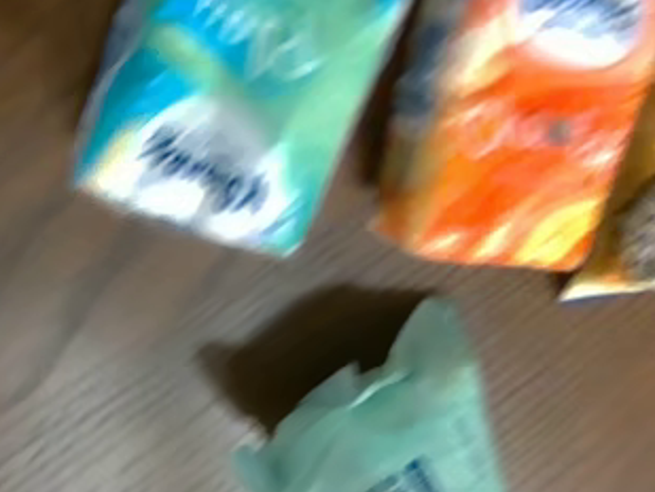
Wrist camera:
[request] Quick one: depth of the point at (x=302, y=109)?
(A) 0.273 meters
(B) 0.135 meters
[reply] (B)
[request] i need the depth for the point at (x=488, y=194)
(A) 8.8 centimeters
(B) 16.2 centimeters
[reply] (B)
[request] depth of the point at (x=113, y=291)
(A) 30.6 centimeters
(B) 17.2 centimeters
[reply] (B)
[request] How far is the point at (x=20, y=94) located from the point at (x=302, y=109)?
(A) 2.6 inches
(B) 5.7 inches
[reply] (A)
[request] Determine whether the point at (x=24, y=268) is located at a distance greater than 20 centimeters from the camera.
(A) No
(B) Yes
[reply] (A)
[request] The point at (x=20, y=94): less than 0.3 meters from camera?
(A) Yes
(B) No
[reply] (A)
